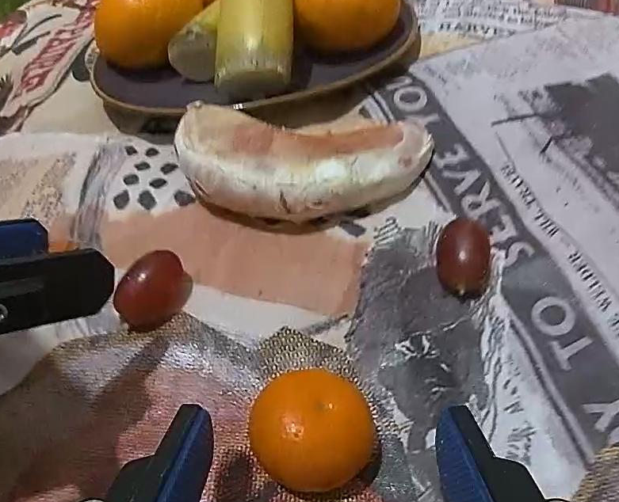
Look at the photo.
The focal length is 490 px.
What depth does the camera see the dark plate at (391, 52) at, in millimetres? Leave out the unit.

235

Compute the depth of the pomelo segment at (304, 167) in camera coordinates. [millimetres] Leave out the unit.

181

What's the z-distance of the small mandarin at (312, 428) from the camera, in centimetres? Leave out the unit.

11.8

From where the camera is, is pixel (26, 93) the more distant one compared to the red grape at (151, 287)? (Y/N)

Y

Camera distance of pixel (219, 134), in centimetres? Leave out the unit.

19.4

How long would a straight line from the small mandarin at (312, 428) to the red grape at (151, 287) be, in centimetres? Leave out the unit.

7.5

